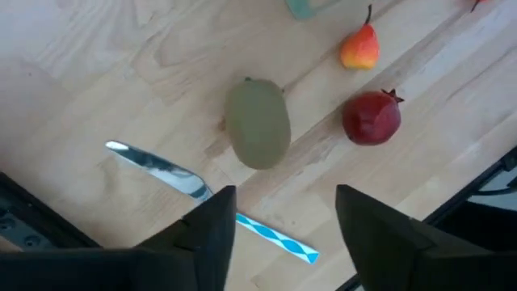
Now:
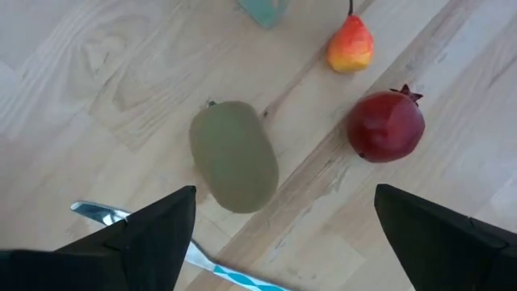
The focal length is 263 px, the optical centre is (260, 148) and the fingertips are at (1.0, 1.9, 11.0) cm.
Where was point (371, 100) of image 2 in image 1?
[367, 98]
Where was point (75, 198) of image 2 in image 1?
[110, 137]
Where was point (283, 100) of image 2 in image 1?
[298, 82]
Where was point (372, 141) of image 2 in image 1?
[361, 128]
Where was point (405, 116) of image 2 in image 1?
[389, 115]
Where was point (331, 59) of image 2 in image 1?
[344, 57]
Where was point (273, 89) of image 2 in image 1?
[292, 71]
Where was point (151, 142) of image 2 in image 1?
[183, 99]
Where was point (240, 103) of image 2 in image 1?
[271, 83]
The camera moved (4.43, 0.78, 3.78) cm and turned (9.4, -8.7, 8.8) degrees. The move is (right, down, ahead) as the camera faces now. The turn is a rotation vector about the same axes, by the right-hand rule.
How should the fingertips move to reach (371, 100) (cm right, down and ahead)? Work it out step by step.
Same point in image 1: (367, 98)
Lens distortion: small
With the camera's turn undone = (367, 98) rotated by (-9.4, 8.7, -8.8) degrees = (407, 120)
Disparity in x = 407 - 371 = 36 px
Pixels from centre = 407 - 260 = 147 px
Depth = (focal length * move right - pixels from centre * move ahead) / disparity = (263 * 4.43 - 147 * 3.78) / 36 = (1165.09 - 555.66) / 36 = 609.43 / 36 = 16.9 cm
Right of the camera = (x - centre x) * depth / focal length = (371 - 260) * 16.9 / 263 = 7.1 cm
Down from the camera = (y - centre y) * depth / focal length = (100 - 148) * 16.9 / 263 = -3.1 cm
Offset = (right, down, depth) - fingertips = (7.1, -3.1, 16.9) - (1.0, 1.9, 11.0) = (6.1, -5.0, 5.9) cm
Would closing now pinch that exact spot? no
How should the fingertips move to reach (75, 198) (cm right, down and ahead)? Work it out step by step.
Same point in image 1: (110, 137)
Lens distortion: small
With the camera's turn undone = (110, 137) rotated by (-9.4, 8.7, -8.8) degrees = (161, 198)
Disparity in x = 161 - 75 = 86 px
Pixels from centre = 161 - 260 = -99 px
Depth = (focal length * move right - pixels from centre * move ahead) / disparity = (263 * 4.43 - (-99) * 3.78) / 86 = (1165.09 - (-374.22)) / 86 = 1539.31 / 86 = 17.9 cm
Right of the camera ~ -12.8 cm
Down from the camera ~ 3.5 cm
Offset = (right, down, depth) - fingertips = (-12.8, 3.5, 17.9) - (1.0, 1.9, 11.0) = (-13.8, 1.6, 6.9) cm
Would closing now pinch that exact spot? no
